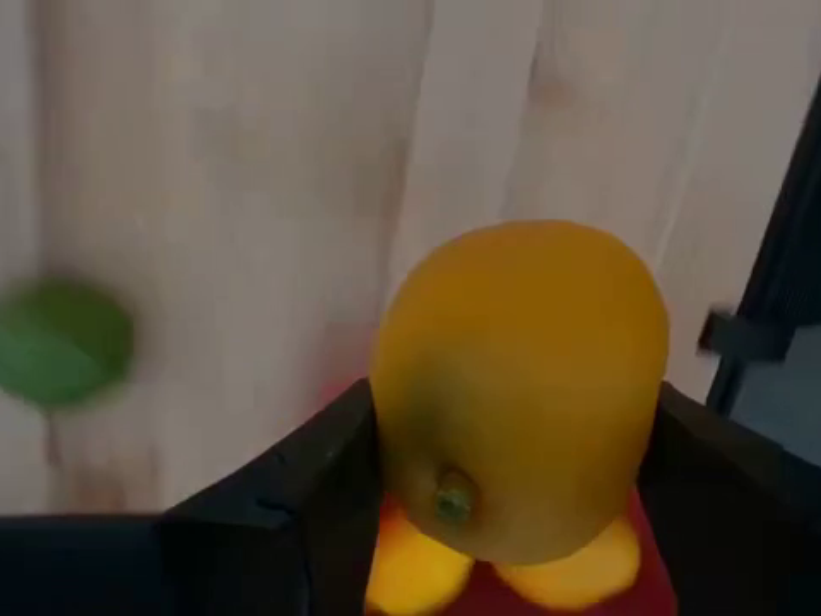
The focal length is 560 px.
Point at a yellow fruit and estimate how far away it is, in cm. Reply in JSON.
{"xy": [520, 361], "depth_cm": 8.1}
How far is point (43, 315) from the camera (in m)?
0.196
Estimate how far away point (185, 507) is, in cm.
6.0
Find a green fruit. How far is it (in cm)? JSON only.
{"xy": [53, 336], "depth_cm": 19.5}
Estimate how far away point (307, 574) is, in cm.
6.2
